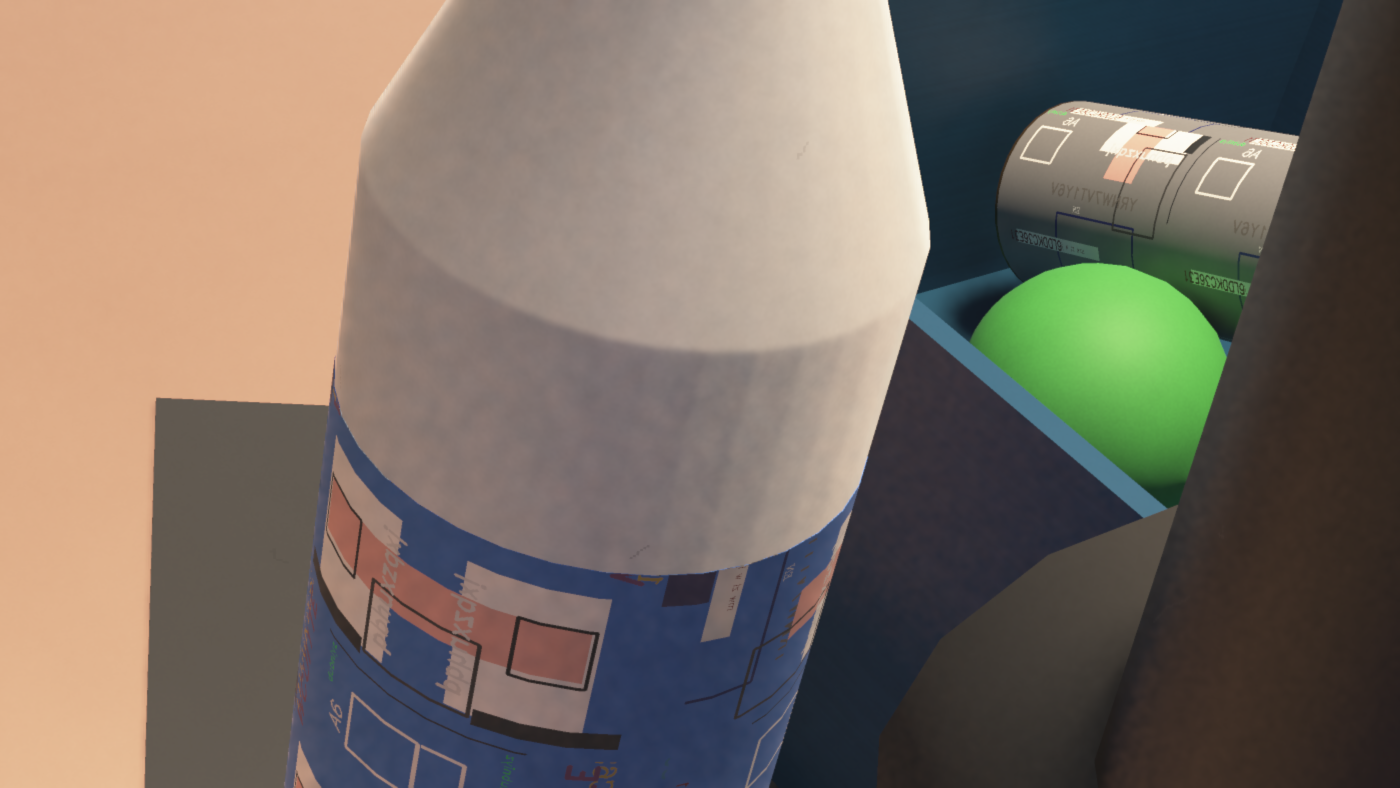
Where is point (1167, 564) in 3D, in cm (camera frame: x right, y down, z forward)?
(4.4, 1.6, 20.8)

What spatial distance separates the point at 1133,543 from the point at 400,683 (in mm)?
111

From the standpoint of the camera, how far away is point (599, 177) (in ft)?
0.85

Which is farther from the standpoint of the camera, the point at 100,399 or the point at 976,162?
the point at 976,162

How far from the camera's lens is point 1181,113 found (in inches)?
26.00

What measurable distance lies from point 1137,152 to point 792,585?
0.29 meters

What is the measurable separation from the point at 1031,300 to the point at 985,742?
302mm

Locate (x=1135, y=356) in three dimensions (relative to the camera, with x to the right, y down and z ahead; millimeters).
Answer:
(100, -9, 514)

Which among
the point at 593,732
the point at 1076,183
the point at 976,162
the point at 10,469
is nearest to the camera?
the point at 593,732

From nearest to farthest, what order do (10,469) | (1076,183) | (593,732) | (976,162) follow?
(593,732)
(10,469)
(1076,183)
(976,162)

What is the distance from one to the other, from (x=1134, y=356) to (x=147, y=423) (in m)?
0.23

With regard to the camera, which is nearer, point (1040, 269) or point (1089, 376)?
point (1089, 376)

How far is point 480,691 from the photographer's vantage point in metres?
0.30

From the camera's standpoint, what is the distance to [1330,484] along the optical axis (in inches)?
7.09

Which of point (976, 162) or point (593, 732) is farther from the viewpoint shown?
point (976, 162)

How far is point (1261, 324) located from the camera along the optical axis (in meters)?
0.19

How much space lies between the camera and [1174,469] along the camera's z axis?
1.706 feet

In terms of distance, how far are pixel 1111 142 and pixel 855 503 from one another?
0.602ft

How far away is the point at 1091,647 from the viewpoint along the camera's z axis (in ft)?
0.77

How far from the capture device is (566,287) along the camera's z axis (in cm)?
26.3

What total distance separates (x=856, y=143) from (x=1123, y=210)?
30.2 centimetres

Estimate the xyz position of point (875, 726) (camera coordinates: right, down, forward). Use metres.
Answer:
(0.034, 0.065, 0.439)

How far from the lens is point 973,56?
583 millimetres
